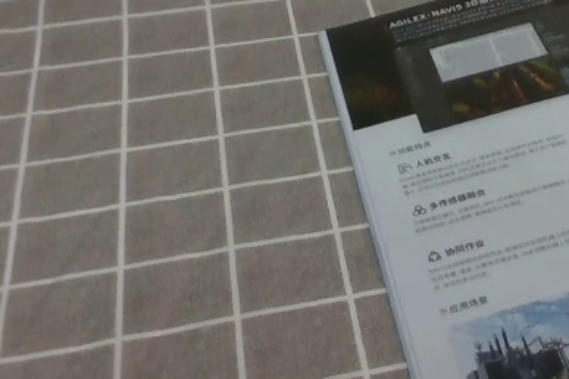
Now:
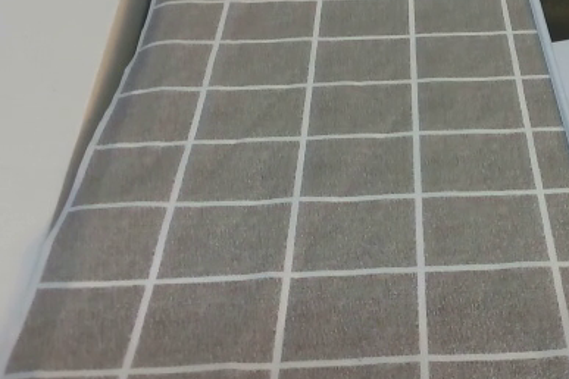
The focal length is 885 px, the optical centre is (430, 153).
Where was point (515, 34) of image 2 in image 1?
[319, 123]
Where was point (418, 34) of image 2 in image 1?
[226, 133]
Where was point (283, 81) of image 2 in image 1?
[94, 204]
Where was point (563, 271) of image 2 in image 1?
[374, 378]
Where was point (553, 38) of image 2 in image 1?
[354, 126]
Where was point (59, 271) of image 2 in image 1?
out of view
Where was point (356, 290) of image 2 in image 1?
out of view
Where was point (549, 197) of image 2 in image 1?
[358, 302]
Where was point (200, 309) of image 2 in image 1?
out of view
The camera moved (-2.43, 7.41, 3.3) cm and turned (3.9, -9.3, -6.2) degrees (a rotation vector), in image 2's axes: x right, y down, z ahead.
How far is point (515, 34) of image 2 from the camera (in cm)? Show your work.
In image 1: (319, 123)
Lens distortion: small
Without the rotation = (319, 123) rotated by (-3.9, 9.3, 6.2) degrees = (464, 179)
Disparity in y = 179 - 34 = 145 px
Pixels from centre = 179 - 153 = 26 px
Depth = (focal length · move down - pixels from centre · move ahead) / disparity = (885 · 7.41 - 26 · 3.3) / 145 = (6557.85 - 85.8) / 145 = 6472.05 / 145 = 44.6 cm
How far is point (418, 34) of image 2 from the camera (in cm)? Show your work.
In image 1: (226, 133)
Lens distortion: small
Without the rotation = (226, 133) rotated by (-3.9, 9.3, 6.2) degrees = (373, 179)
Disparity in y = 179 - 34 = 145 px
Pixels from centre = 179 - 153 = 26 px
Depth = (focal length · move down - pixels from centre · move ahead) / disparity = (885 · 7.41 - 26 · 3.3) / 145 = (6557.85 - 85.8) / 145 = 6472.05 / 145 = 44.6 cm
